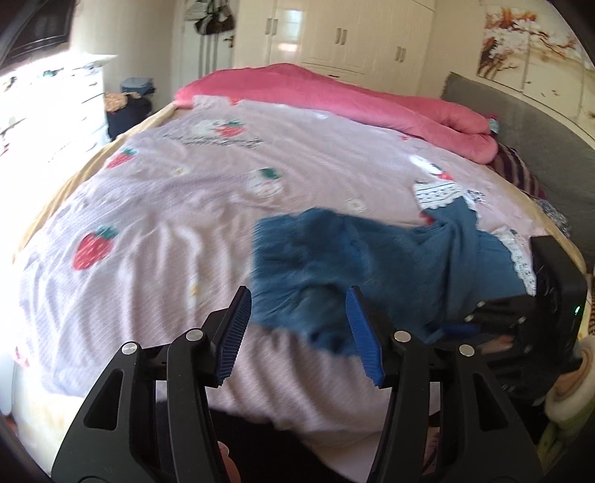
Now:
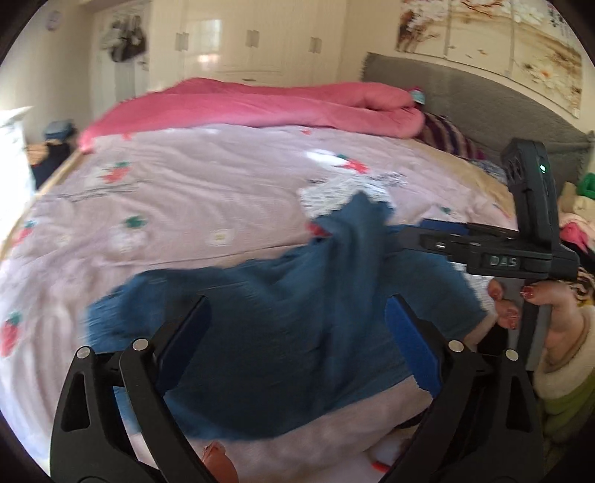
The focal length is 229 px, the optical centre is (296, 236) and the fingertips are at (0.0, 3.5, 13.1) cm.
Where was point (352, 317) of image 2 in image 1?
[462, 285]
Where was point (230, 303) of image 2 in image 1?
[385, 250]
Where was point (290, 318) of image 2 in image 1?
[430, 270]
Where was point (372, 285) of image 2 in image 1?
[473, 267]
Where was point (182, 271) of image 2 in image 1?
[349, 216]
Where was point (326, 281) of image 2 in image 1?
[448, 254]
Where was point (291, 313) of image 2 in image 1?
[432, 266]
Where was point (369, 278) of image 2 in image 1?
[472, 261]
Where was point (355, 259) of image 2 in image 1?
[464, 245]
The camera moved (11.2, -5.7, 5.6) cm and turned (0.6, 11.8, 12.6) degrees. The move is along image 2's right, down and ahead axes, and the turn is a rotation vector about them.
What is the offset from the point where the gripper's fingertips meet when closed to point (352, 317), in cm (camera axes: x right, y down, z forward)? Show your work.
In image 1: (462, 285)
Lens distortion: noticeable, but triangulation still works here
With the camera's turn undone = (462, 285) rotated by (-0.6, -11.8, -12.6) degrees = (405, 253)
Parallax in y = 253 − 317 = -64 px
Pixels from centre = 253 − 236 = 17 px
Depth = (focal length × move down − pixels from centre × move ahead) ÷ parallax = (229 × (-5.7) − 17 × 5.6) ÷ (-64) = (-1305.3 − 95.2) ÷ (-64) = -1400.5 ÷ (-64) = 21.9 cm
Right of the camera ≈ 5.7 cm
Down from the camera ≈ 8.2 cm
Offset = (right, down, depth) − fingertips = (5.7, 8.2, 21.9) − (0.0, 3.5, 13.1) = (5.7, 4.7, 8.8) cm
Would closing now pinch that exact spot? no
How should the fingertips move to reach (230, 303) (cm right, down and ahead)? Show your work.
In image 1: (385, 250)
Lens distortion: too large to triangulate
Depth by eye ≈ 19.6 cm
Right of the camera ≈ -6.1 cm
Down from the camera ≈ 6.1 cm
Offset = (right, down, depth) − fingertips = (-6.1, 6.1, 19.6) − (0.0, 3.5, 13.1) = (-6.1, 2.6, 6.5) cm
Would closing now pinch that exact spot? no
